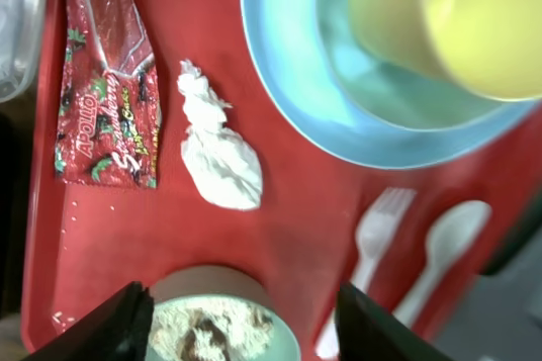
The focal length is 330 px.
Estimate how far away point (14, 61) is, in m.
0.169
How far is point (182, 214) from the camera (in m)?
0.213
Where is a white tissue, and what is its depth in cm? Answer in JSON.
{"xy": [218, 157], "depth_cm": 18.0}
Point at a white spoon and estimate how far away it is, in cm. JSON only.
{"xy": [455, 231], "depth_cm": 22.6}
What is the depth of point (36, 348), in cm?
23.0
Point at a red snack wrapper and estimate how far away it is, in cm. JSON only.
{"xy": [108, 110], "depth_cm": 18.5}
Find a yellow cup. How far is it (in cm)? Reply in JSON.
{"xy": [419, 31], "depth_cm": 9.9}
